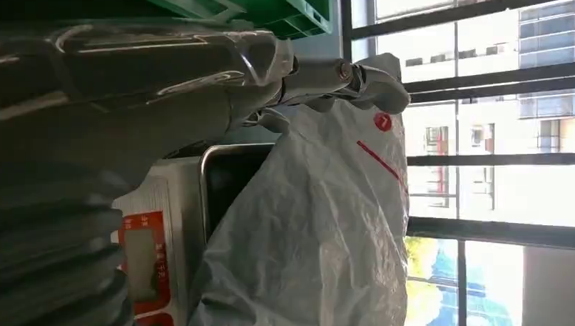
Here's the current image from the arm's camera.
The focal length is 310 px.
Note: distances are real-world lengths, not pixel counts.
Going straight from pixel column 169, row 294 to pixel column 135, row 245 covers 4 centimeters.
Pixel column 169, row 294 lies at roughly 20 centimeters from the camera.
Pixel column 161, row 242 and pixel column 140, row 197 are 3 centimeters apart.
Looking through the camera, pixel column 168, row 264 is about 20 centimeters away.
From the look of it, pixel column 135, row 245 is 19 centimeters from the camera.
